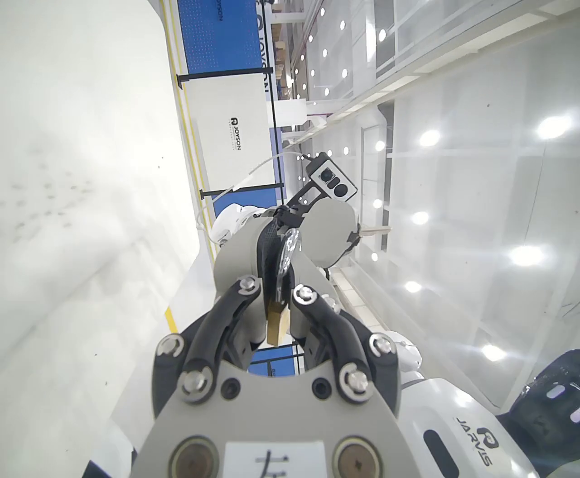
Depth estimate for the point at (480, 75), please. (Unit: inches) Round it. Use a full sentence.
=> Along the camera's viewing axis, the point at (480, 75) is 112 in out.
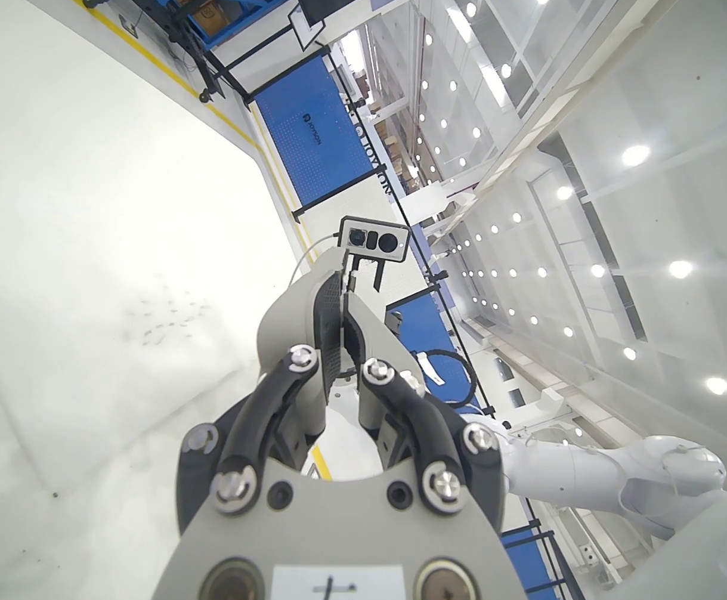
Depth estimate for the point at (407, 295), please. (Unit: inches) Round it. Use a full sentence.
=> Along the camera's viewing axis, the point at (407, 295) is 125 in out.
